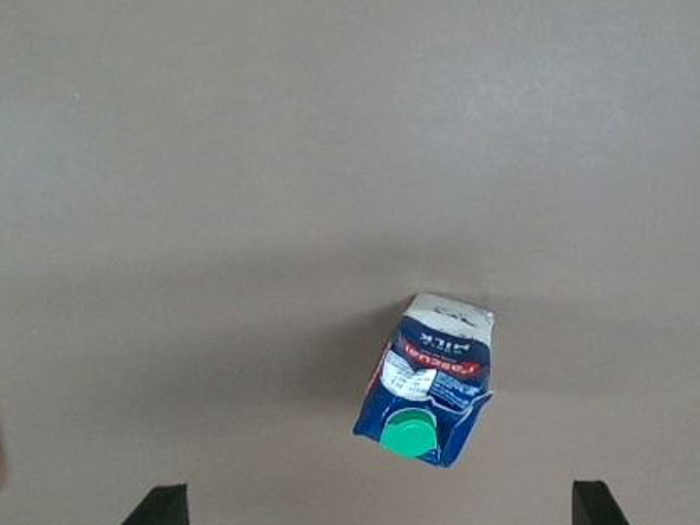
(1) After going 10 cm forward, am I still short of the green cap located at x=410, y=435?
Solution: yep
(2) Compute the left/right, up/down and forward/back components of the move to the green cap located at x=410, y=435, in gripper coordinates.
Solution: right 0.5 cm, down 7.7 cm and forward 23.0 cm
